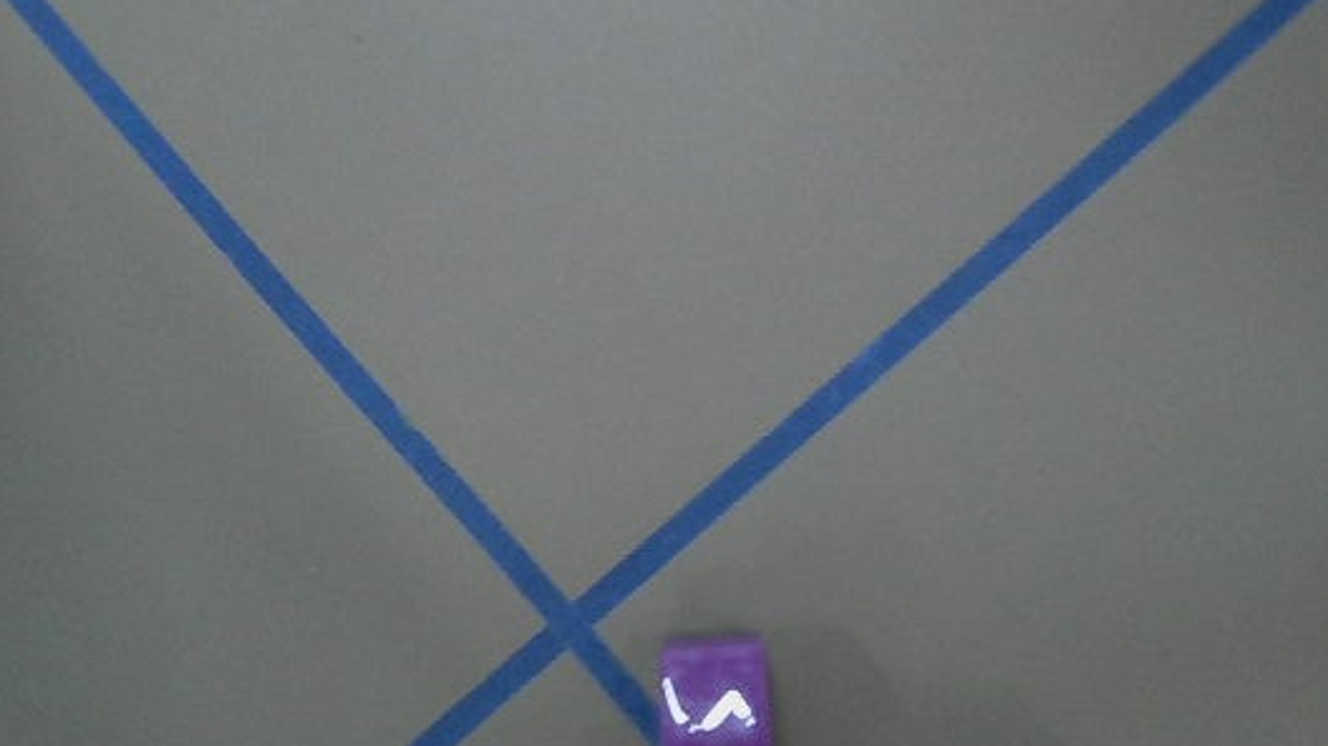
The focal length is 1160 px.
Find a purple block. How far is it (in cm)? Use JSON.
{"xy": [714, 676], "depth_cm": 36.8}
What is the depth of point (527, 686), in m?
0.390
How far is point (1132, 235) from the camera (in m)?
0.378
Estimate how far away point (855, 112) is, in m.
0.388
